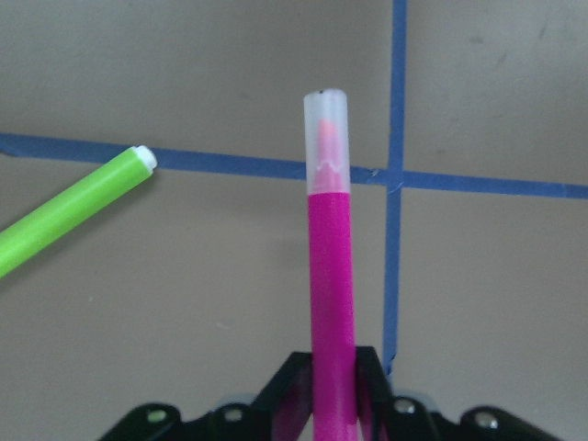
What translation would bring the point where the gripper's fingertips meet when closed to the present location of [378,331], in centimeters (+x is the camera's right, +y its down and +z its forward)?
(3.6, 0.6, 8.7)

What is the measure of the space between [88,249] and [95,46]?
0.10 meters

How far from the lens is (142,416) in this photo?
0.10 m

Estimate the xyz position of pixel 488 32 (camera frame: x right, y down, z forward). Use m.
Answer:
(0.126, -0.123, 0.279)

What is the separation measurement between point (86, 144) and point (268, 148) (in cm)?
8.8

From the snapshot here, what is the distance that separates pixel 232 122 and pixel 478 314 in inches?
7.51

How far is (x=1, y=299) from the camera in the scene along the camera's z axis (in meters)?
0.19

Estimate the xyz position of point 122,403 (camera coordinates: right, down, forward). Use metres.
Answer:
(-0.082, 0.087, 0.202)

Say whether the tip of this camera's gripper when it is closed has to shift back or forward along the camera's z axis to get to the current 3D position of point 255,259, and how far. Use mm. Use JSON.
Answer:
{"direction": "forward", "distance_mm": 65}

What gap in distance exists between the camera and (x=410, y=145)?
0.26 m

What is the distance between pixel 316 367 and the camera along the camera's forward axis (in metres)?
0.15

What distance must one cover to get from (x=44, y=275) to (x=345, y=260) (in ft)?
0.45

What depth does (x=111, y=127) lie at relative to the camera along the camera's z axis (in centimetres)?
20.4

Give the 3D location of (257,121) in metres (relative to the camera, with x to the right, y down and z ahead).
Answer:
(-0.020, -0.053, 0.227)

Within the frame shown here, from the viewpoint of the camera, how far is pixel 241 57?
0.23m

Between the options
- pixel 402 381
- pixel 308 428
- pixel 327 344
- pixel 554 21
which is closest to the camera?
pixel 327 344

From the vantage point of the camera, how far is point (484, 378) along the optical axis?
27.1 centimetres

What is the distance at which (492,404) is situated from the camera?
0.27m

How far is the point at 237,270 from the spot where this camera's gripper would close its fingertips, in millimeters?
81

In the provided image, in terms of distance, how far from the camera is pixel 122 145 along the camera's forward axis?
0.673 feet

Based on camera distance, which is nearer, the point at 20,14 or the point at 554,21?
the point at 20,14

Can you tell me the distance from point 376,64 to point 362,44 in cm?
1.4

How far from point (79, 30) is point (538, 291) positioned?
0.31 m

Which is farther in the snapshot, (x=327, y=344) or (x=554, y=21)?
(x=554, y=21)

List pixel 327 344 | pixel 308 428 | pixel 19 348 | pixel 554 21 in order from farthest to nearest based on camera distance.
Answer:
pixel 554 21
pixel 308 428
pixel 19 348
pixel 327 344

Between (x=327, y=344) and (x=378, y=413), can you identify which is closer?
(x=378, y=413)

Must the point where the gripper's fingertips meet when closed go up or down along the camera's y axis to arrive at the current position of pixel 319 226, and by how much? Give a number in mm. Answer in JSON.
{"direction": "up", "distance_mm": 56}
